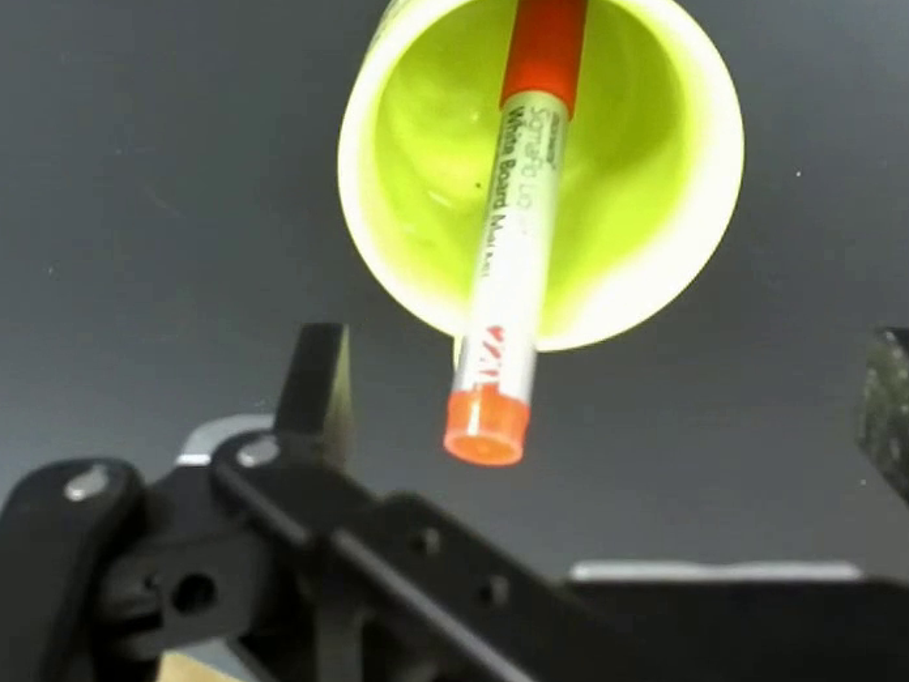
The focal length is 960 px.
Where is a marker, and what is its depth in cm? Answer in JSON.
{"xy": [487, 417], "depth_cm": 19.1}
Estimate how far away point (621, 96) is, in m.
0.271
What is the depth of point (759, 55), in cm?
28.8
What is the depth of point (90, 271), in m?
0.316
